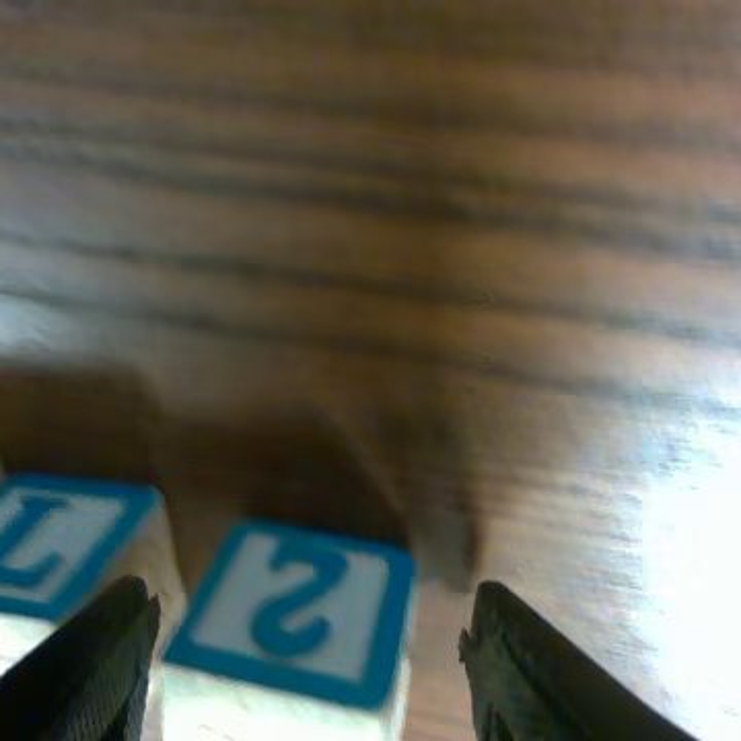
Q: How far does the pale block seen at (x=287, y=665) sit from the gripper fingertips? A rough figure will do. Say it as you would aloud.
A: One centimetre
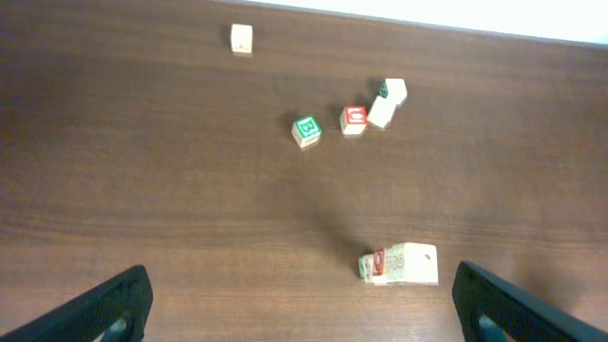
Q: How far does the pale block seen at (x=353, y=118) sit from the gripper fingertips? A rough figure will do. Say it as you would aloud.
A: Thirty-eight centimetres
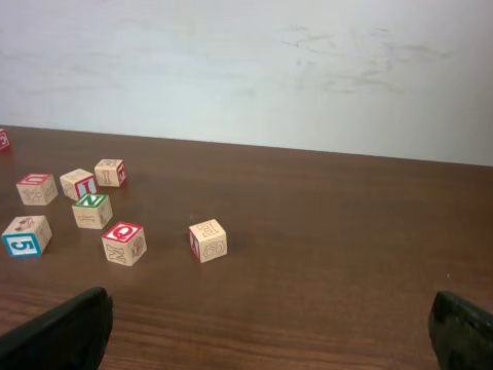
Q: How far does the pale block seen at (x=206, y=231) sit from the gripper fingertips? A rough figure will do. Say it as you would aloud.
A: Twenty-six centimetres
